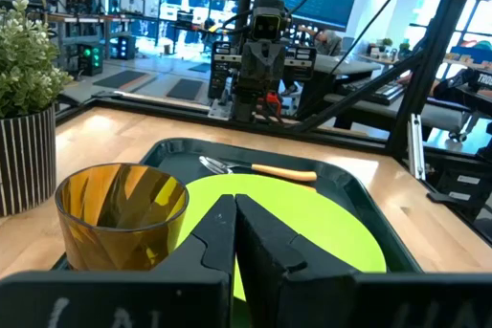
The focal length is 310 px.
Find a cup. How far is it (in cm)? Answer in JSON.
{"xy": [122, 213], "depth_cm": 26.3}
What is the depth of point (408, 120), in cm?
69.7
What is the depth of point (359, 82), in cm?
108.6
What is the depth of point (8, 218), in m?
0.360
